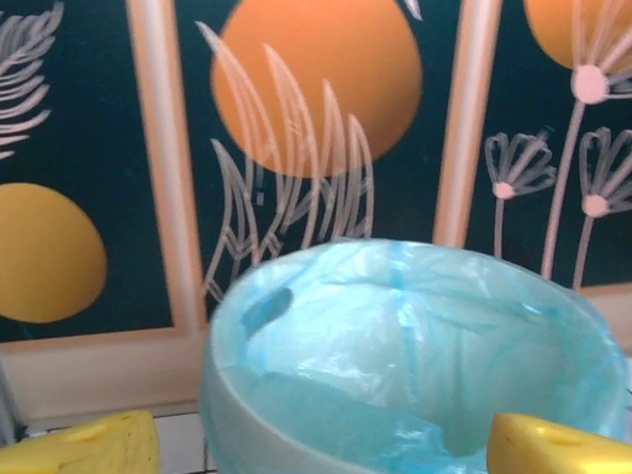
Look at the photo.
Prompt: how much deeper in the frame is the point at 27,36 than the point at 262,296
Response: Behind the point at 262,296, at a greater camera distance, sits the point at 27,36, by 0.083 meters.

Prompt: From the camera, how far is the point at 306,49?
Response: From where the picture was taken, the point at 306,49 is about 0.530 meters away.

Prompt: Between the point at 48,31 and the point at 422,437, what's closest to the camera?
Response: Looking at the point at 48,31 and the point at 422,437, what sits nearer the lens is the point at 422,437.

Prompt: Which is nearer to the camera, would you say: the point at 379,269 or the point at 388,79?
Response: Weighing the point at 379,269 against the point at 388,79 for camera distance, the nearer is the point at 379,269.

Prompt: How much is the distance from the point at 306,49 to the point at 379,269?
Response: Straight-line distance, the point at 306,49 to the point at 379,269: 0.256 meters.

